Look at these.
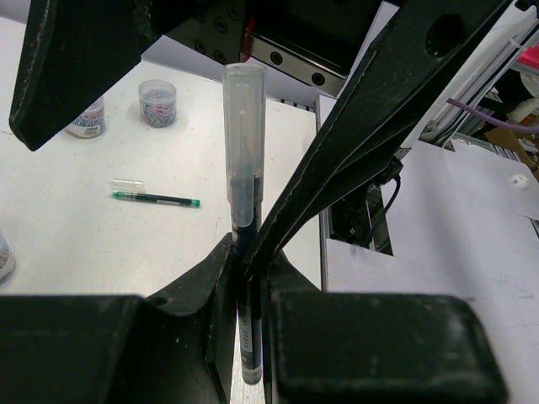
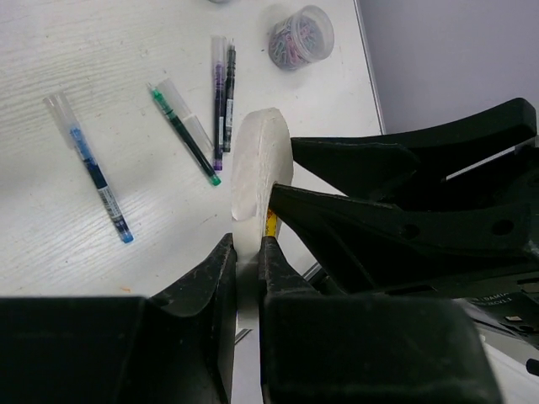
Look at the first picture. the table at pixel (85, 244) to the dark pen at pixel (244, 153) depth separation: 301 mm
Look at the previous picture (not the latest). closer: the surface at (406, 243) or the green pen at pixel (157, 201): The green pen at pixel (157, 201)
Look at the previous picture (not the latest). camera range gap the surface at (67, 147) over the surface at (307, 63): 335 mm
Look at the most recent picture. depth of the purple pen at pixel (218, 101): 354 mm
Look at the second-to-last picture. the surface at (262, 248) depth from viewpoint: 102 mm
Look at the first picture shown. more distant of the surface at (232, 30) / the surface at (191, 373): The surface at (232, 30)
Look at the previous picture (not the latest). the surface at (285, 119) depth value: 671 mm
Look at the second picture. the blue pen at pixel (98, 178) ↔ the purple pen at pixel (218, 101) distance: 145 mm
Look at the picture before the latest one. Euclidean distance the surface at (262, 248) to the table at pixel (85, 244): 361 mm
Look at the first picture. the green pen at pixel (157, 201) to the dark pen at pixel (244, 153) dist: 391 mm
